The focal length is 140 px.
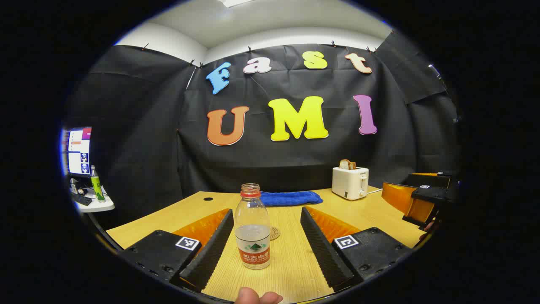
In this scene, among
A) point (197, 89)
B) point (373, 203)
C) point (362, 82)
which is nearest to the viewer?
point (373, 203)

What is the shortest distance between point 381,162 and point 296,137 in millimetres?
587

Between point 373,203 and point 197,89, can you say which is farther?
point 197,89

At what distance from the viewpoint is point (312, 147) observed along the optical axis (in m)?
0.704

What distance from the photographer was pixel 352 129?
691 mm

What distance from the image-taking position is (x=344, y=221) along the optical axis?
0.329 meters

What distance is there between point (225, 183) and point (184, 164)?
33.4 centimetres

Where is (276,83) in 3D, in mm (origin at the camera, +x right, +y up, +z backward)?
(41, 501, -725)

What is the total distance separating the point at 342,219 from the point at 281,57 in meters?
1.145

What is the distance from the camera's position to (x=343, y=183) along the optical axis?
21.04 inches

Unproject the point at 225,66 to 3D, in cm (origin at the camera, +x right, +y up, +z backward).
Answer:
(-34.0, 78.9, -79.9)

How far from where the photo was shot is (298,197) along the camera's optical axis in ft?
1.828

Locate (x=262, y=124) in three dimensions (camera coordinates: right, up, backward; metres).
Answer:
(-0.037, 0.192, -0.726)

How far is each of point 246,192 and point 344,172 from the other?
1.660 feet

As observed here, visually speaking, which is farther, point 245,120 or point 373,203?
point 245,120

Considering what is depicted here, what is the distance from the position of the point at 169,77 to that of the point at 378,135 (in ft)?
5.101

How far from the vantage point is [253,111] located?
735 millimetres

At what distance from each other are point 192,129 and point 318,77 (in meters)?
0.922

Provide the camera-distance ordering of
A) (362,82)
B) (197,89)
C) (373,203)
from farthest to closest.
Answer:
(197,89), (362,82), (373,203)

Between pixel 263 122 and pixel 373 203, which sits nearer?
pixel 373 203

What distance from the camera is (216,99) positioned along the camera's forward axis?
0.776 meters

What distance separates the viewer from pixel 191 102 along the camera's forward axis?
79.4 centimetres

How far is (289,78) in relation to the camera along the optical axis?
725 millimetres
